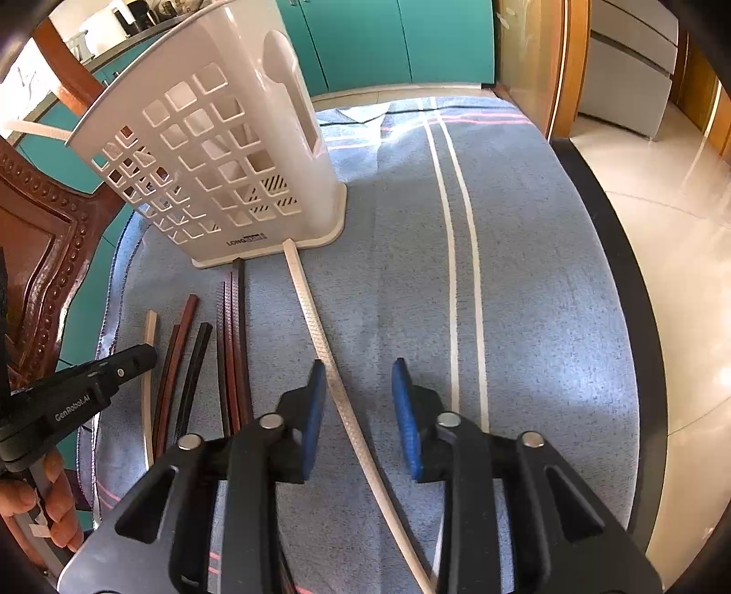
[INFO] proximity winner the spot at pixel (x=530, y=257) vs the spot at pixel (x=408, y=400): The spot at pixel (x=408, y=400)
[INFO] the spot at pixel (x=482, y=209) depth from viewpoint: 0.15 m
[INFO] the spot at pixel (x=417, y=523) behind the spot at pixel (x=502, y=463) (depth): 0.03 m
